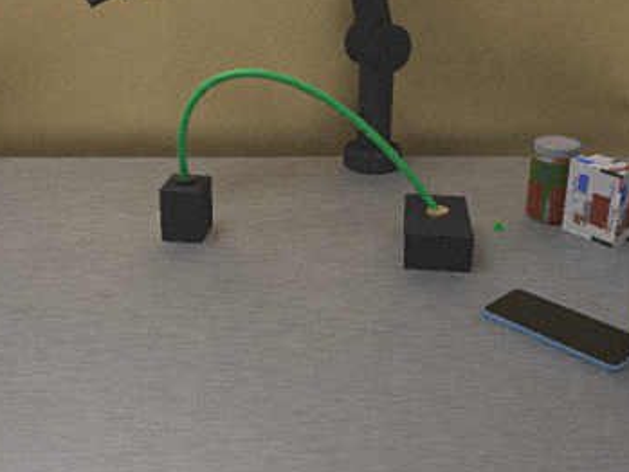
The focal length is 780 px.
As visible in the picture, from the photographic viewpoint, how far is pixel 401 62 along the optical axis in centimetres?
116.9

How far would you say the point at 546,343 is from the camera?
0.775 m

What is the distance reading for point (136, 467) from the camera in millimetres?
613

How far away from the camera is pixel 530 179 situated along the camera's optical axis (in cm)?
104.9

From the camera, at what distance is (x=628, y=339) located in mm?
774

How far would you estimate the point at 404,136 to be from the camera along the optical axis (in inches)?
53.84

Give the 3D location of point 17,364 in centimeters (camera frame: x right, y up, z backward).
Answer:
(-27.3, -11.6, -73.4)

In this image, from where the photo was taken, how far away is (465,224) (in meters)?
0.928

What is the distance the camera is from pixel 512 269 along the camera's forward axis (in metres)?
0.929

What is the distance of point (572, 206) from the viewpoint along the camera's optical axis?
3.332 ft

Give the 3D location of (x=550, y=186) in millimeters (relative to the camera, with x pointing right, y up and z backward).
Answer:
(311, 68, -1026)
